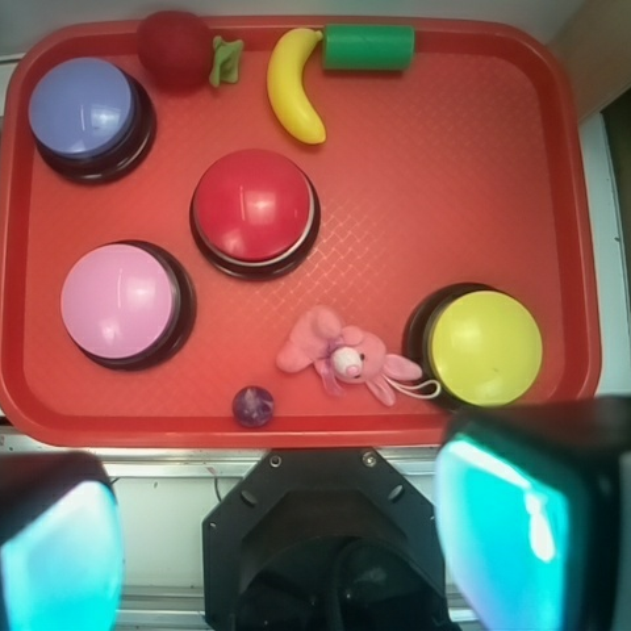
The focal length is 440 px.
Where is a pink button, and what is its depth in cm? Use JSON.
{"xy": [118, 289], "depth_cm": 25.8}
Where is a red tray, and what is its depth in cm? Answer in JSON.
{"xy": [446, 170], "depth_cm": 30.4}
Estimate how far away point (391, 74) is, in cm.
31.0
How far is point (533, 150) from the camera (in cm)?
30.6
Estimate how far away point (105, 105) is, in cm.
27.8
